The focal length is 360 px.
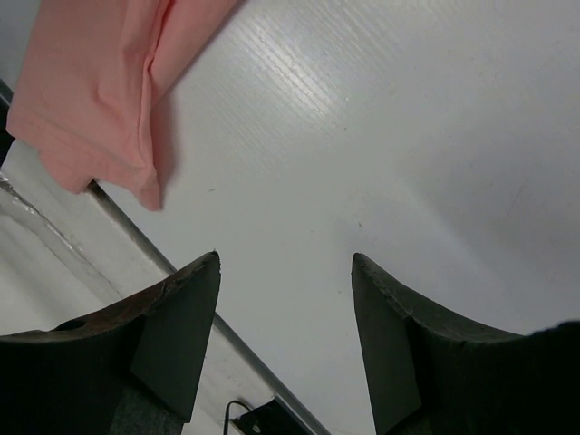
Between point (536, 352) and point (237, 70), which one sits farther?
point (237, 70)

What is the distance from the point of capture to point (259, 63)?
10.38 inches

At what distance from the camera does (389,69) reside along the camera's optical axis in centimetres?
23.2

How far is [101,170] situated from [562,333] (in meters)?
0.388

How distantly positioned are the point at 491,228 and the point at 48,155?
1.334ft

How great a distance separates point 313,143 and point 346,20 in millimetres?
86

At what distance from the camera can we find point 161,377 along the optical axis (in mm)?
86

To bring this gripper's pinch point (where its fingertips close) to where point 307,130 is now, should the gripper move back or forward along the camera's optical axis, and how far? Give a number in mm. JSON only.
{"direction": "forward", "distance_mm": 120}

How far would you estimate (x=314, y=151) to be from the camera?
273 mm

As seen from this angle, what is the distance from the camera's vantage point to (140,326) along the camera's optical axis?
0.248ft

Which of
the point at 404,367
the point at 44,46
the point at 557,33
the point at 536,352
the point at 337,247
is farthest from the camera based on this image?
the point at 44,46

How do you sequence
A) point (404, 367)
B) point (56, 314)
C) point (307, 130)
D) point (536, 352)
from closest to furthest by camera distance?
point (536, 352) → point (404, 367) → point (307, 130) → point (56, 314)

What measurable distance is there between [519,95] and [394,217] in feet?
0.363

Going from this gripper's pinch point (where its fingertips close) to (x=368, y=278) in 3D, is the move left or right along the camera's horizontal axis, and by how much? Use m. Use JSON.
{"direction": "right", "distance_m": 0.027}

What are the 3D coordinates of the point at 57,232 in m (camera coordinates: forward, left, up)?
(0.431, 0.293, -0.020)

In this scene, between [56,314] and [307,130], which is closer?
[307,130]

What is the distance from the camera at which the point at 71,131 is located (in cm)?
33.3

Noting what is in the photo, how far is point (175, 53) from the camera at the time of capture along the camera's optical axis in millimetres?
273

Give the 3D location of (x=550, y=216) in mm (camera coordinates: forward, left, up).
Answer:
(228, -164, 0)

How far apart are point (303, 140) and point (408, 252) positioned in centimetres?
11.8

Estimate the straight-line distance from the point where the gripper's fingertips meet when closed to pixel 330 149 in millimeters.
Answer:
140

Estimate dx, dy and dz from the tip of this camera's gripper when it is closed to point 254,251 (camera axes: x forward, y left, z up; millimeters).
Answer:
(184, 35, -15)

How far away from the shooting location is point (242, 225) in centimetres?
32.7

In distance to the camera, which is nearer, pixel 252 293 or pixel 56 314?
pixel 252 293

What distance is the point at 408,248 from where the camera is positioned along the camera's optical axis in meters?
0.274

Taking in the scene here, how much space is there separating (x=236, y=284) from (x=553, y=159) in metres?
0.280

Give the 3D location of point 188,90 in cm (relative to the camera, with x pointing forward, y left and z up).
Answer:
(29.5, 9.0, 10.4)
